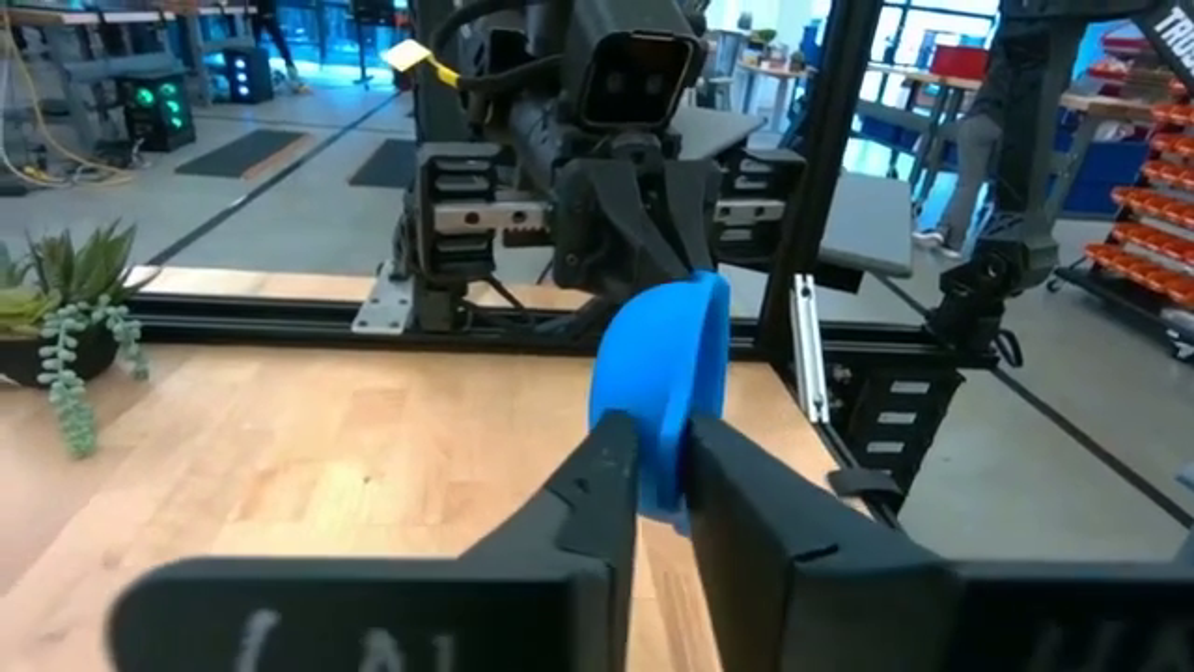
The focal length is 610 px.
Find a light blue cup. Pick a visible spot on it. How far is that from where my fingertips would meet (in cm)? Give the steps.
Where the fingertips would meet: at (658, 447), depth ≈ 11.0 cm
Light blue cup: at (661, 363), depth ≈ 10.6 cm
Forward = object depth - fingertip depth = 10.6 - 11.0 = -0.4 cm
Right of the fingertips ≈ 0.0 cm
Down from the fingertips ≈ -1.5 cm
Total distance = √(forward² + right² + down²) = √((-0.4)² + 0.0² + (-1.5)²) = 1.6 cm
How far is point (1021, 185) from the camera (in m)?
0.605
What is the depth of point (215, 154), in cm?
418.6
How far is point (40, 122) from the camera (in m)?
3.359
